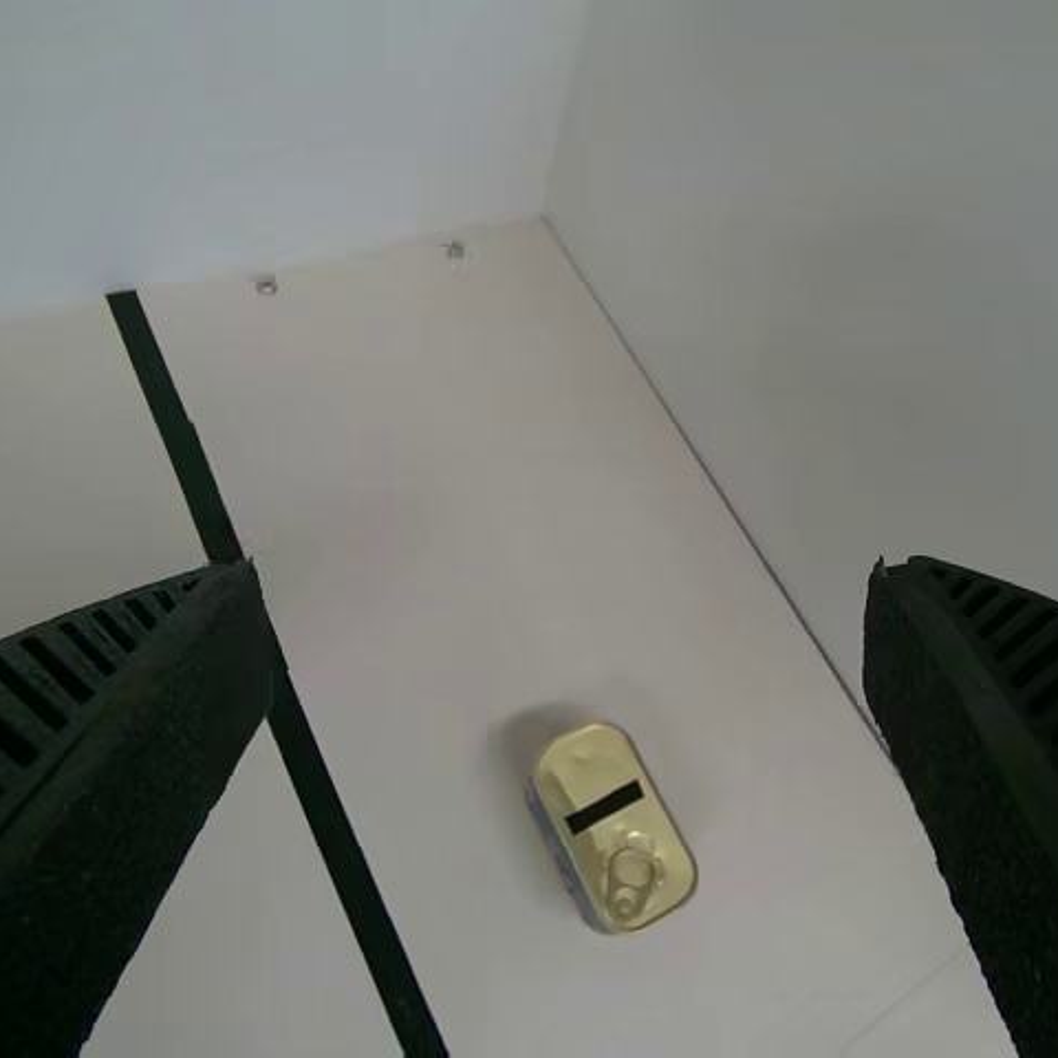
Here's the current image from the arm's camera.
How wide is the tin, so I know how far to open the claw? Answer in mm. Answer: Around 61 mm across.
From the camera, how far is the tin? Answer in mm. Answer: 434 mm, roughly.
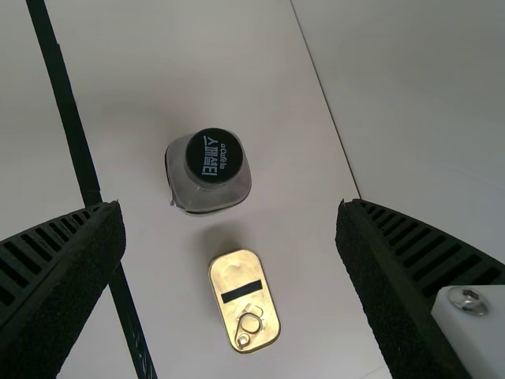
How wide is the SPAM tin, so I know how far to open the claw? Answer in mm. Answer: Around 54 mm across.
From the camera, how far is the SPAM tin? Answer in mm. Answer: 315 mm, roughly.
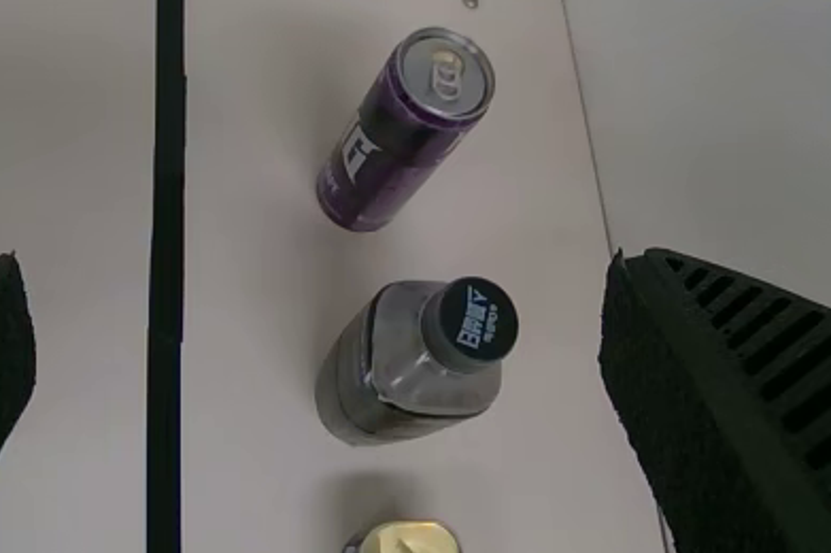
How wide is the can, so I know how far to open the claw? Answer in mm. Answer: Around 53 mm across.
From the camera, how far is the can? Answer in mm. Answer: 432 mm, roughly.
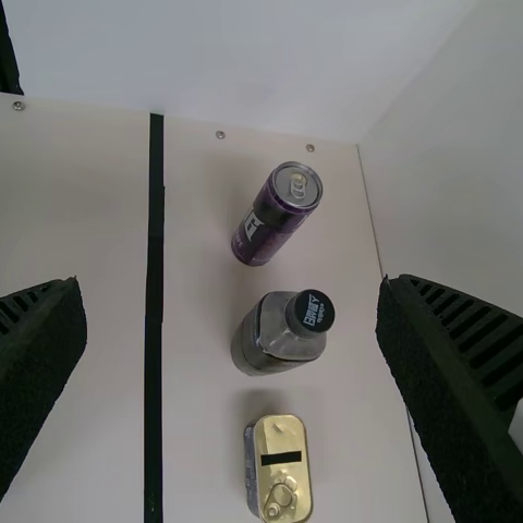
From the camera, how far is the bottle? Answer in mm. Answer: 381 mm, roughly.
